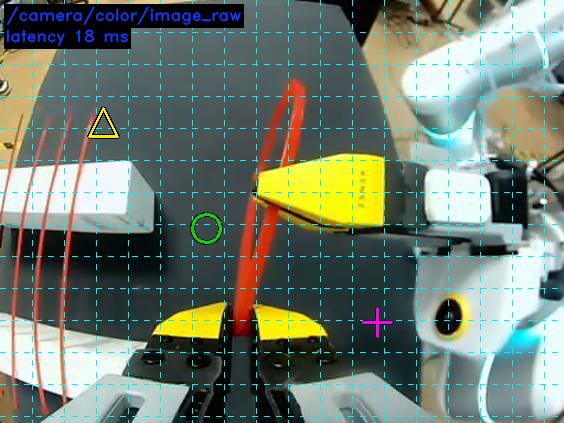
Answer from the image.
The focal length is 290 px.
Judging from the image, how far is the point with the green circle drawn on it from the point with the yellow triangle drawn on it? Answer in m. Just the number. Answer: 0.265
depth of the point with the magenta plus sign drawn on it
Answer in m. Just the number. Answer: 0.393
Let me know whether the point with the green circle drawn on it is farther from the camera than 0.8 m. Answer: No
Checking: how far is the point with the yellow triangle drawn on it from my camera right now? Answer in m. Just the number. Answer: 0.407
